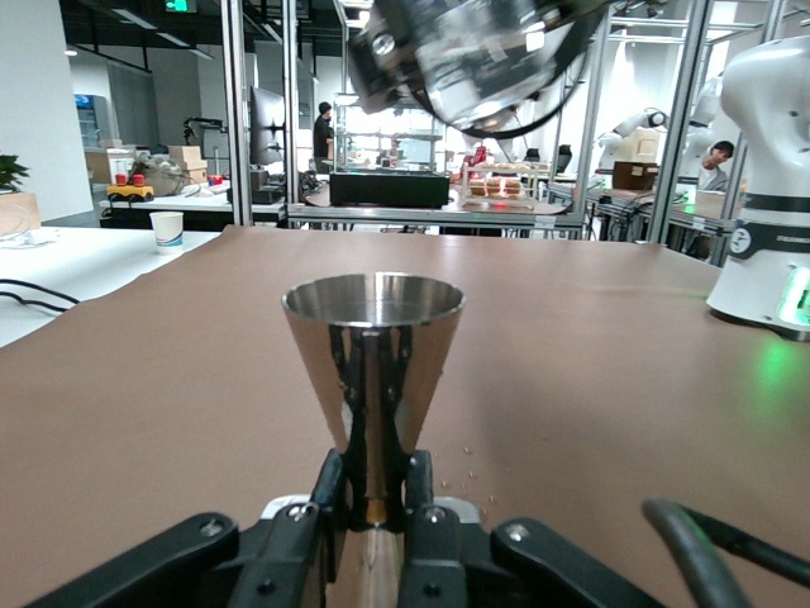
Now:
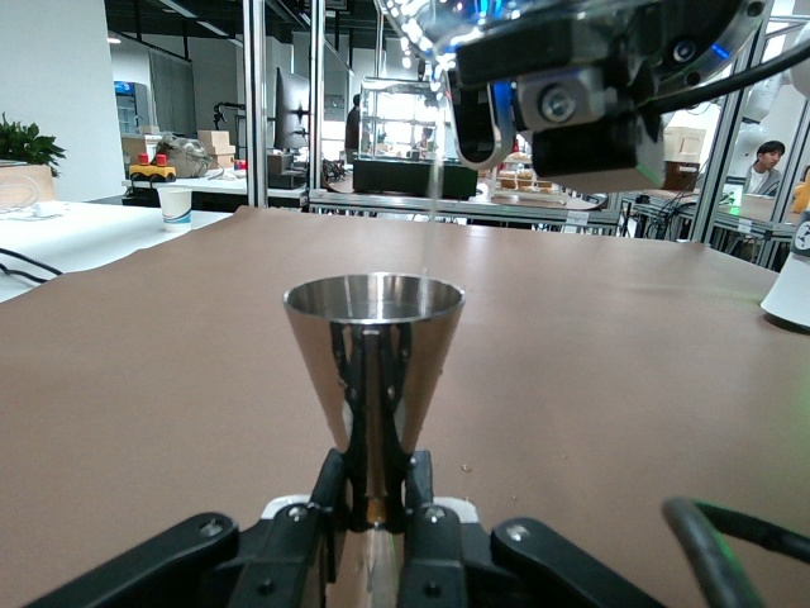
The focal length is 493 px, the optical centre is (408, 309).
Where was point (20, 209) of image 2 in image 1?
[13, 238]
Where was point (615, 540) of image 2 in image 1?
[588, 497]
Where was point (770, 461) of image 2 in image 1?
[707, 432]
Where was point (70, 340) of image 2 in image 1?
[106, 363]
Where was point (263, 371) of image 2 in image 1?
[285, 382]
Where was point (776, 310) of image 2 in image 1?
[719, 306]
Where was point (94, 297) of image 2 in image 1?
[114, 322]
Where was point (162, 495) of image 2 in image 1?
[228, 487]
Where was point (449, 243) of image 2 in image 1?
[427, 254]
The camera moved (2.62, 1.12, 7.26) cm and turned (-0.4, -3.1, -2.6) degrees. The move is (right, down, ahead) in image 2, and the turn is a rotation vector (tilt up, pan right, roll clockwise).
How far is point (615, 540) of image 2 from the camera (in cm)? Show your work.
In image 1: (588, 497)
Lens distortion: small
With the camera's turn undone = (588, 497) rotated by (0.4, 3.1, 2.6) degrees = (609, 506)
Parallax in y = 506 - 540 = -34 px
Pixels from centre = 506 - 309 = 197 px
Depth = (focal length · move down - pixels from centre · move ahead) / parallax = (493 · 1.12 - 197 · 7.26) / (-34) = (552.16 - 1430.22) / (-34) = -878.06 / (-34) = 25.8 cm
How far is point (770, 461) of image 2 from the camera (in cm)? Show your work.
In image 1: (707, 432)
Lens distortion: small
With the camera's turn undone = (707, 432) rotated by (0.4, 3.1, 2.6) degrees = (738, 447)
Parallax in x = 738 - 770 = -32 px
Pixels from centre = 738 - 408 = 330 px
Depth = (focal length · move right - pixels from centre · move ahead) / parallax = (493 · 2.62 - 330 · 7.26) / (-32) = (1291.66 - 2395.8) / (-32) = -1104.14 / (-32) = 34.5 cm
